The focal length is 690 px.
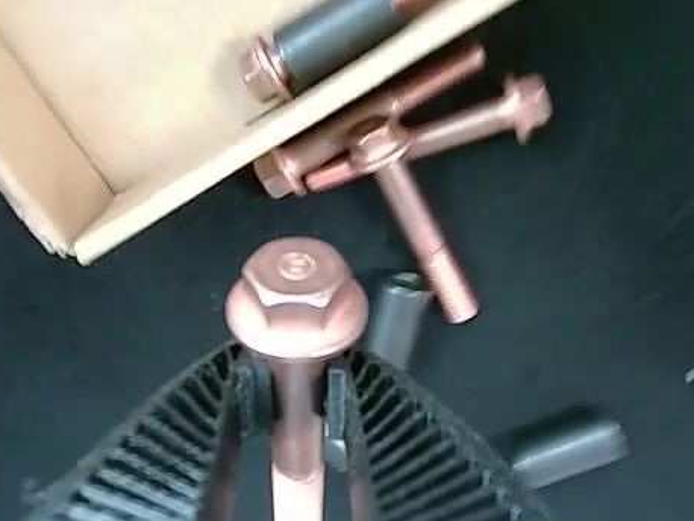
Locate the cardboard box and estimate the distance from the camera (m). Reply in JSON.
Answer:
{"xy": [67, 102], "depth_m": 0.206}

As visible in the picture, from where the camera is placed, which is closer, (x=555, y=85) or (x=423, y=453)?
(x=423, y=453)

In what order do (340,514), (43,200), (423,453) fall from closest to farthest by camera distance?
(423,453), (43,200), (340,514)

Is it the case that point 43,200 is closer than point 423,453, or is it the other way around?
point 423,453

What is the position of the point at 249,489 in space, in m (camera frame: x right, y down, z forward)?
(-0.036, 0.084, 0.253)

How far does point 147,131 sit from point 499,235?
0.369 ft

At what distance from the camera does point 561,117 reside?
0.200m

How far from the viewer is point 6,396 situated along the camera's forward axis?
24.9cm

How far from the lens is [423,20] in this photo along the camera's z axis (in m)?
0.174

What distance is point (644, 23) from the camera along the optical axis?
0.620 ft

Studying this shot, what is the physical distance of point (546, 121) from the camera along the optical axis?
7.87 inches

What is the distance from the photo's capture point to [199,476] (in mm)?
91

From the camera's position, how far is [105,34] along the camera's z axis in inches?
7.88

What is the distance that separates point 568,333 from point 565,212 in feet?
0.132

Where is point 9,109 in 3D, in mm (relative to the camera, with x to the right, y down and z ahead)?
(-95, -43, 196)

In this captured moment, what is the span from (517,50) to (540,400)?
11.3 cm

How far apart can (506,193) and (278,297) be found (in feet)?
0.380

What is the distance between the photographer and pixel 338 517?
0.843ft
